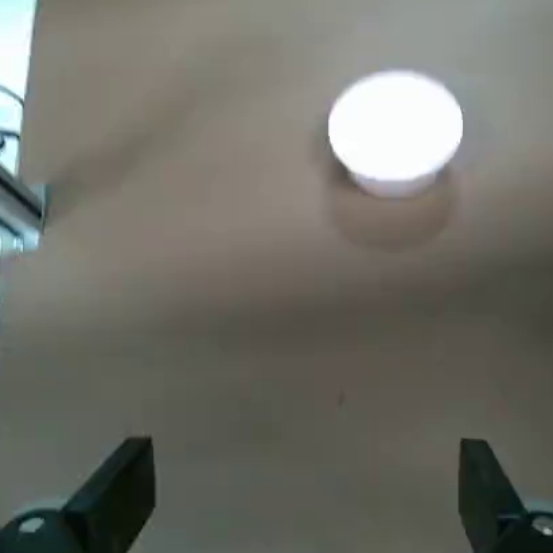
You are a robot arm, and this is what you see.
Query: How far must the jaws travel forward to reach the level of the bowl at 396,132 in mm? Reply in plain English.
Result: That'd be 331mm.
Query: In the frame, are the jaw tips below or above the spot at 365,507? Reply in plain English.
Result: The jaw tips appear above the spot at 365,507 in the frame.
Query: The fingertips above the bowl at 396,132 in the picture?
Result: No.
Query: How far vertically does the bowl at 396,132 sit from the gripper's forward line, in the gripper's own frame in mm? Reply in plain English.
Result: Offset is 140mm up.
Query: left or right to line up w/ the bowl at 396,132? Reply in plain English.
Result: Right for the bowl at 396,132.
